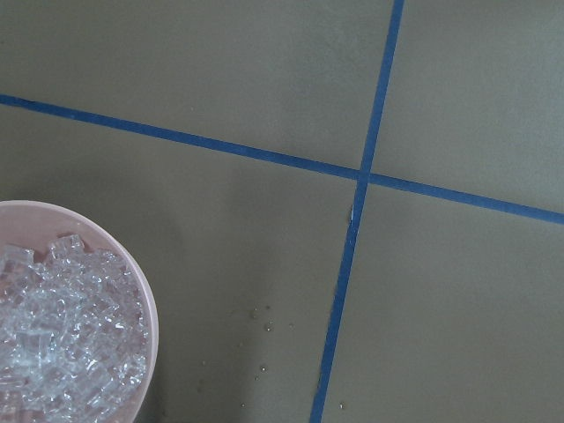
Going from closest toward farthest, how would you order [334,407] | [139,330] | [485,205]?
[139,330]
[334,407]
[485,205]

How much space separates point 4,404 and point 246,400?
0.633ft

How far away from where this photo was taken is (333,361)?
369 millimetres

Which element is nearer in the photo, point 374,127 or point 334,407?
point 334,407

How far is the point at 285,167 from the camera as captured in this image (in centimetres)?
39.3

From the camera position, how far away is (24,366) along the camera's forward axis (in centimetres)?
30.9

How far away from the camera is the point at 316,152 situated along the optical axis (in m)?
0.395

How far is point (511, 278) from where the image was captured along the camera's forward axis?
0.379 meters

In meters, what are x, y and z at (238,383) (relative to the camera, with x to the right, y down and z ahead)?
(-0.040, 0.156, 0.366)

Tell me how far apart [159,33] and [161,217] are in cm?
18.8

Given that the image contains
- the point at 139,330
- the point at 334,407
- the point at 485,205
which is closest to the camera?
the point at 139,330

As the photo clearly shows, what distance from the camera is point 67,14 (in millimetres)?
414

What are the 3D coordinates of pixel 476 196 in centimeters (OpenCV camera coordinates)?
(18.5, -1.3, 38.9)

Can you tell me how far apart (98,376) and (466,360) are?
1.033 ft

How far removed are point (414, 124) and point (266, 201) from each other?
16.3 cm

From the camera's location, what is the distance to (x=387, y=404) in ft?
1.194

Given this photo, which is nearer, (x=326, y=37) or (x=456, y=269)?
(x=456, y=269)

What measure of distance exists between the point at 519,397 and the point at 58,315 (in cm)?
40.2

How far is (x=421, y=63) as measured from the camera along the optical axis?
40.8cm

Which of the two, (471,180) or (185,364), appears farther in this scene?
(471,180)

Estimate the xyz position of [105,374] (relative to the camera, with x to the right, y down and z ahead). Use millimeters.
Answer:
(-139, 129, 318)

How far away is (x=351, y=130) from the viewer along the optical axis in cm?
39.8

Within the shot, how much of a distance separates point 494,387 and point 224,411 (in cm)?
24.4
